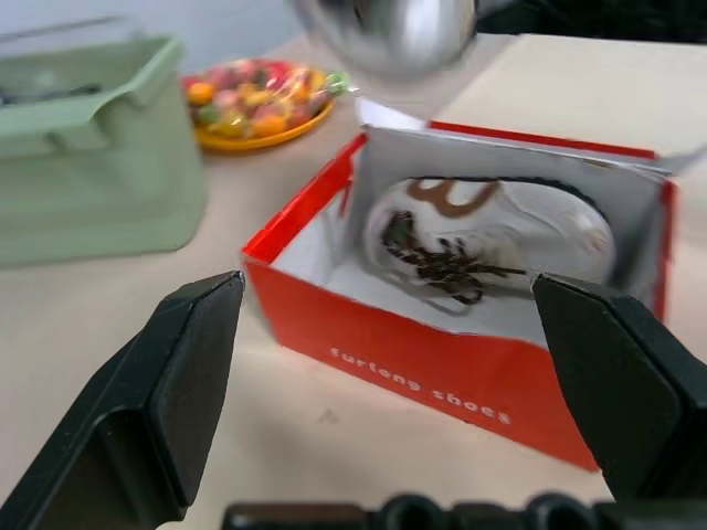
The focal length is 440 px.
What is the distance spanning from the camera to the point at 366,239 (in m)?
0.304

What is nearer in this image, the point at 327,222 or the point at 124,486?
the point at 124,486

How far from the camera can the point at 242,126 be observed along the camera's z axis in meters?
0.470

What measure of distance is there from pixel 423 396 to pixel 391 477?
0.146ft

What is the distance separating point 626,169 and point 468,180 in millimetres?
90

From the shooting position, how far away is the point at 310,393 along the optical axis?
25.4 centimetres

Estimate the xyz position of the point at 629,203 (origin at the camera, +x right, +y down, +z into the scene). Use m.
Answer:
(0.159, -0.036, 0.249)

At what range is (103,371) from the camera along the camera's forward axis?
2.52 inches

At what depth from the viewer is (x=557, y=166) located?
0.857ft

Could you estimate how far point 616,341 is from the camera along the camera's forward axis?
0.071 meters

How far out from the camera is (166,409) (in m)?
0.061

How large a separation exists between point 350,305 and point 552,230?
0.126 meters

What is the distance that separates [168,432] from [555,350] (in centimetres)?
7.6

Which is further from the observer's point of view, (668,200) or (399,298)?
(399,298)

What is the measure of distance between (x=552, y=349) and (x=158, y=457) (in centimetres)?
7.8

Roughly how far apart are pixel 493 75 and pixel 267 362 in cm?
48.0

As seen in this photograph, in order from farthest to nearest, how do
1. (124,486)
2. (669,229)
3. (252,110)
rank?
1. (252,110)
2. (669,229)
3. (124,486)

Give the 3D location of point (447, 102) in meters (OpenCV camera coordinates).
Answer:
(0.112, -0.196, 0.517)

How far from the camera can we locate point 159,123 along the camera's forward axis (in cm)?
31.3

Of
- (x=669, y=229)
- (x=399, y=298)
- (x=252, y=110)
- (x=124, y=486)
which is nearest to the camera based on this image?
(x=124, y=486)

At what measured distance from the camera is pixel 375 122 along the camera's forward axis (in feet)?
1.053

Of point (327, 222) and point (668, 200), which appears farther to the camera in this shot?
point (327, 222)

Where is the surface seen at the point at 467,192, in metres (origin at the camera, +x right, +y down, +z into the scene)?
(0.073, -0.048, 0.280)
